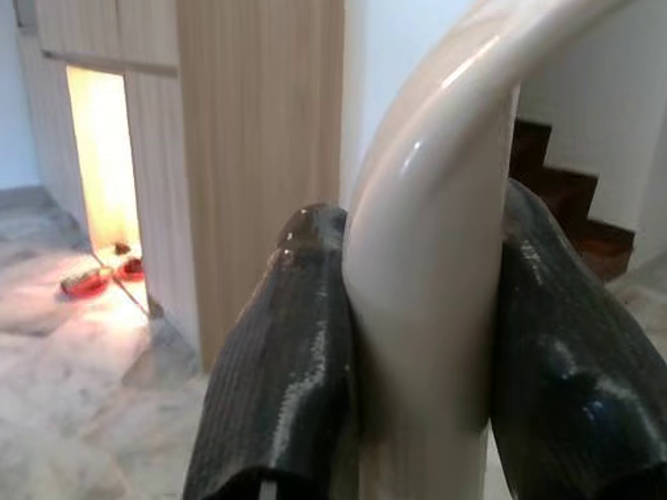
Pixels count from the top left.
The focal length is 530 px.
Estimate depth: the dustpan handle at [457, 226]. Give it in cm.
=> 5.8
Depth of the surface at [465, 405] from the viewer (cm)?
=> 7.3
What is the depth value of the surface at [166, 8] (cm)?
=> 105.5
What depth does the camera see the surface at [188, 150] at (cm)?
=> 112.7
How far off is the surface at [199, 236] from whoever took this picture (cm)?
=> 120.8
distance the surface at [199, 236] and the surface at [465, 405]
Give it in cm.
=> 118.0
What's the camera-distance offset of the surface at [203, 119] beyond the surface at [453, 357] (cm)?
=> 105.6
